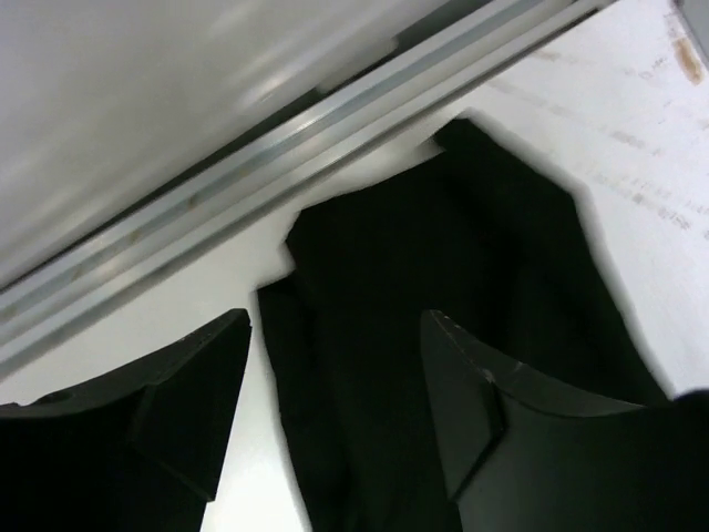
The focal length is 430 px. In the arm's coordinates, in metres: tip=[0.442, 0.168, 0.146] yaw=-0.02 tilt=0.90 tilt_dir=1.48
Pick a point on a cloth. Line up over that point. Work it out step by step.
Cloth: pixel (469, 235)
Going straight down, the gripper lands at: (332, 298)
Gap right in the picture ~ 0.087 m
Gap up in the picture ~ 0.040 m
Picture right, in the arm's axes = (cos(yaw), sin(yaw)) = (cos(-0.02), sin(-0.02)) = (1.000, -0.020)
Picture up, in the arm's axes = (-sin(yaw), cos(yaw)) = (0.020, 1.000)
Move = gap right * picture right + gap up * picture up = 0.087 * (1.000, -0.020) + 0.040 * (0.020, 1.000) = (0.088, 0.038) m
New position = tip + move = (0.442, 0.168) + (0.088, 0.038) = (0.530, 0.206) m
Distance to move = sqrt(0.088**2 + 0.038**2) = 0.096 m
Lined up already (within 0.02 m)? 0.096 >= 0.02, so no
